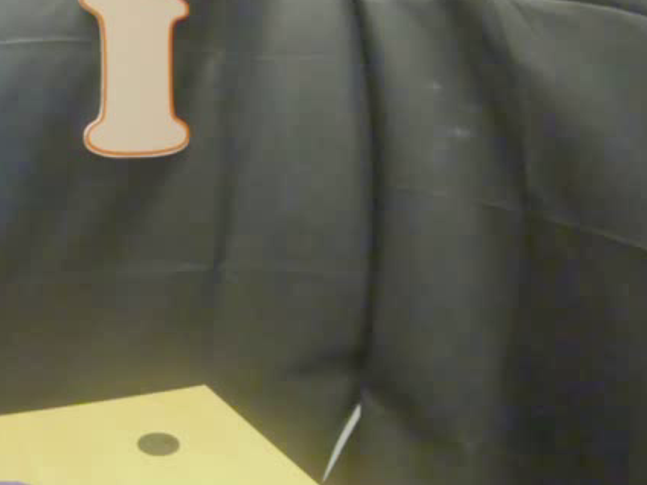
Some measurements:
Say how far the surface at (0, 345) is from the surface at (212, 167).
Roughly 42.5 centimetres in a straight line.
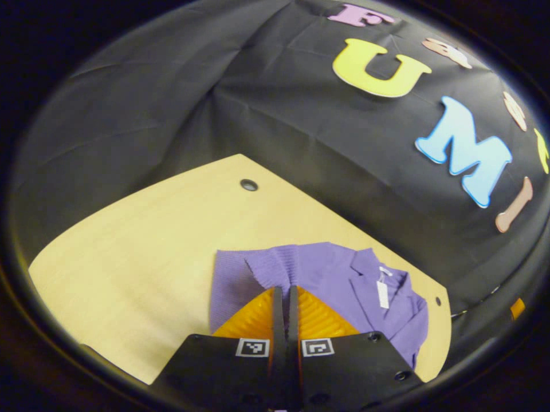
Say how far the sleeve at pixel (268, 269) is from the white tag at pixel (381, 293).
Roughly 42.6 centimetres in a straight line.
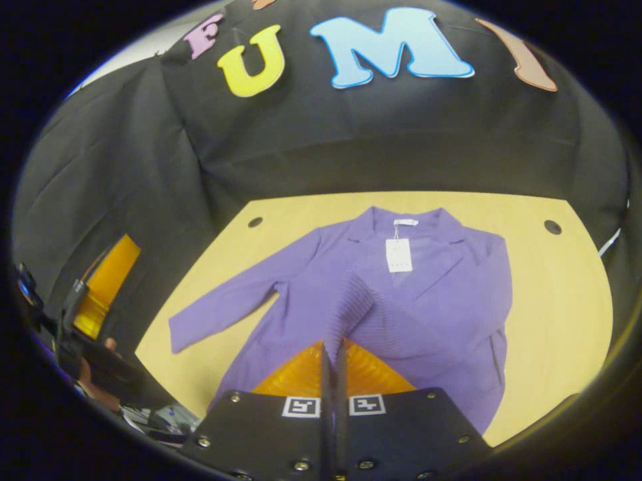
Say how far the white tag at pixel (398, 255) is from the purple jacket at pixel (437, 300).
Roughly 12.6 centimetres in a straight line.
